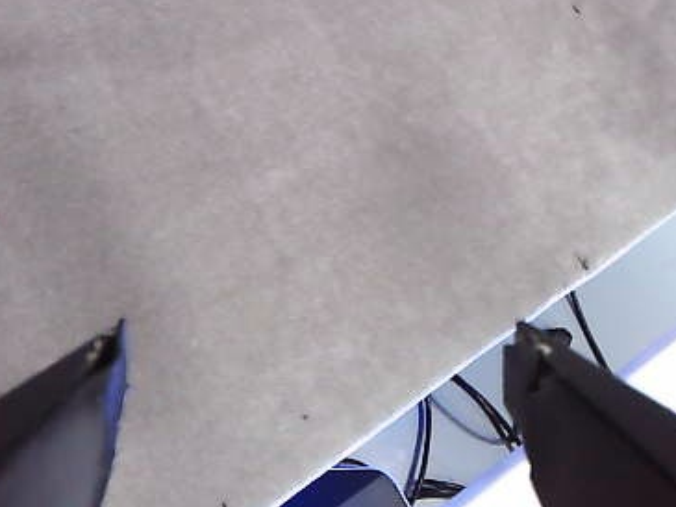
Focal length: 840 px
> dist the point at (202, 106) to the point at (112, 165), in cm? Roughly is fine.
5
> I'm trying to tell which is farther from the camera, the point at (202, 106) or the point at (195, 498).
point at (202, 106)
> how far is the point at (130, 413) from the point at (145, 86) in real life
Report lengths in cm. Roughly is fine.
14
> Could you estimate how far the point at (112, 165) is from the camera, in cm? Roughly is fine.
34
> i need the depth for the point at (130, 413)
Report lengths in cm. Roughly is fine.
32
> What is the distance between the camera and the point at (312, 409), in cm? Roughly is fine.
35
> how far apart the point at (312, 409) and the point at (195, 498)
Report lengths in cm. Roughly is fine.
6
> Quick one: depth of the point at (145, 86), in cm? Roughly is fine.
36
